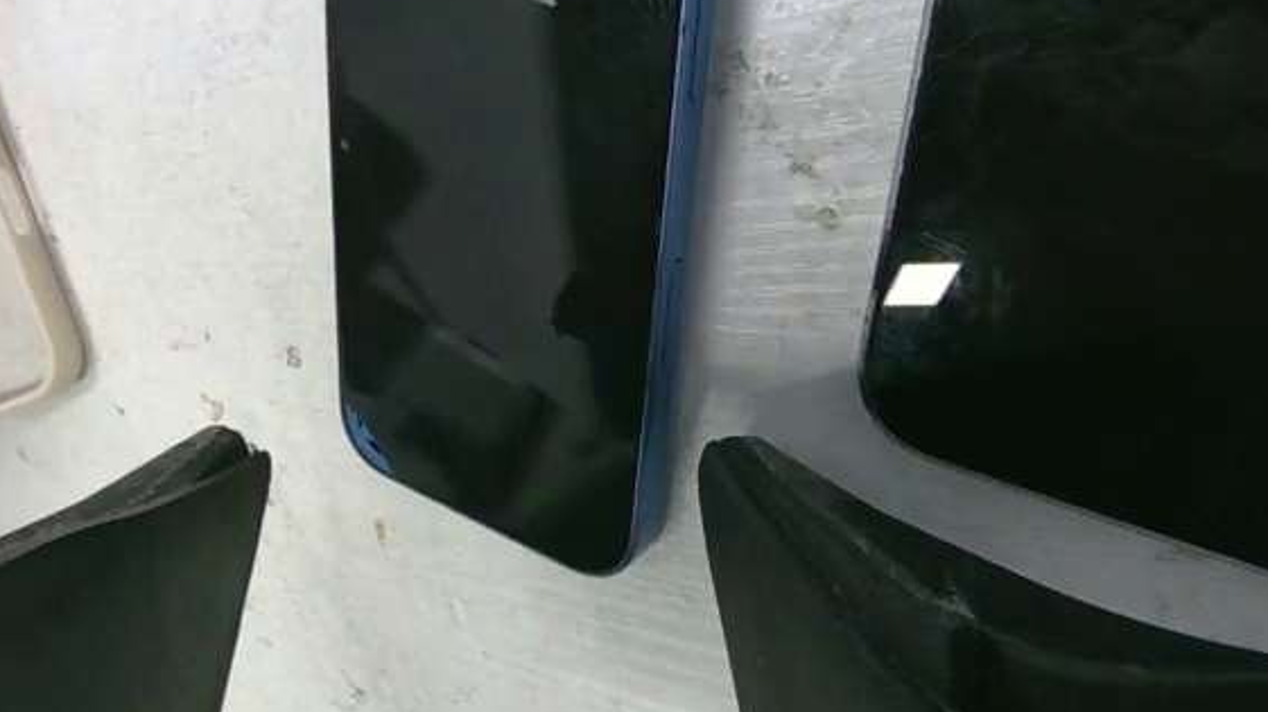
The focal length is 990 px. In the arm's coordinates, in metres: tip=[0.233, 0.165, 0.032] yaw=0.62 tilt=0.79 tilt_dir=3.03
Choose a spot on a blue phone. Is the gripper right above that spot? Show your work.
Blue phone: at (518, 170)
Going straight down, the gripper lands at: (552, 397)
Gap right in the image ≈ -0.007 m
Gap up in the image ≈ 0.037 m
Image right, in the arm's axes = (cos(yaw), sin(yaw)) = (cos(0.62), sin(0.62)) = (0.814, 0.581)
Image up, in the arm's axes = (-sin(yaw), cos(yaw)) = (-0.581, 0.814)
Move = gap right × image right + gap up × image up = -0.007 × (0.814, 0.581) + 0.037 × (-0.581, 0.814) = (-0.027, 0.026) m
Goal = tip + move = (0.233, 0.165) + (-0.027, 0.026) = (0.206, 0.191) m
Length of the move = √((-0.027)² + 0.026²) = 0.037 m
Lined up (within 0.02 m)? 0.037 ≥ 0.02, so no
